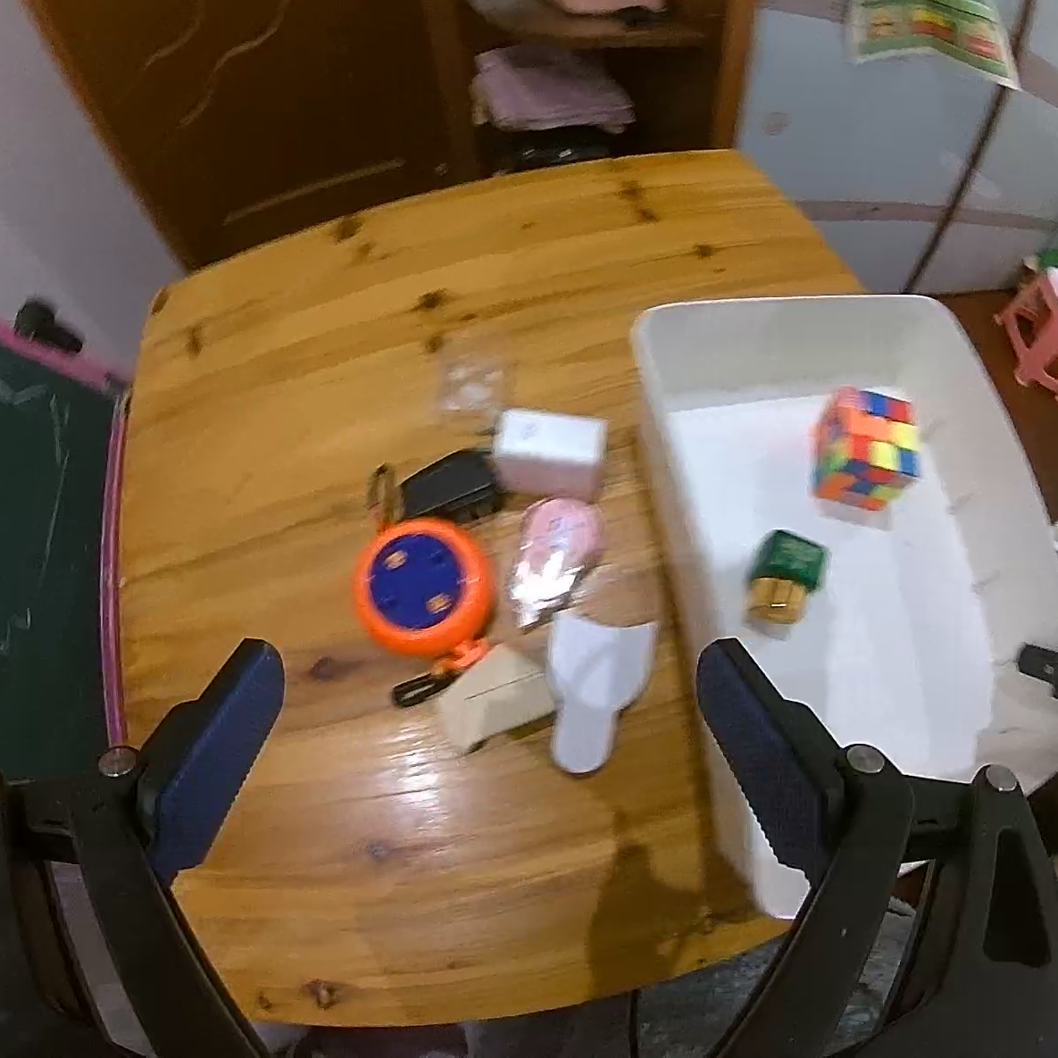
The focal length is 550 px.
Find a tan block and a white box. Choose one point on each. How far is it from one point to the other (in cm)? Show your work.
Tan block: pixel (497, 693), depth ≈ 27.0 cm
White box: pixel (551, 452), depth ≈ 29.1 cm
Gap across the image ≈ 12.8 cm
Depth gap = 29.1 - 27.0 = 2.1 cm
Straight-line distance = √(gap across the image² + depth gap²) = √(12.8² + 2.1²) = 13.0 cm
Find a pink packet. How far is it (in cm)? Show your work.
Pixel: (555, 550)
Opposite edges: (538, 626), (570, 499)
Size in pixels = √((570 - 538)² + (626 - 499)²) = 131 px
Actual size ≈ 7.5 cm
Depth = focal length · actual size / size in pixels = 550 · 7.5 / 131 = 31.5 cm
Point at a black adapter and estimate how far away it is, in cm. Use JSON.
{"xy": [453, 483], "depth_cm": 32.3}
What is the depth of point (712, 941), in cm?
21.3
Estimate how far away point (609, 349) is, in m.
0.381
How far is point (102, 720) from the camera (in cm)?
42.7
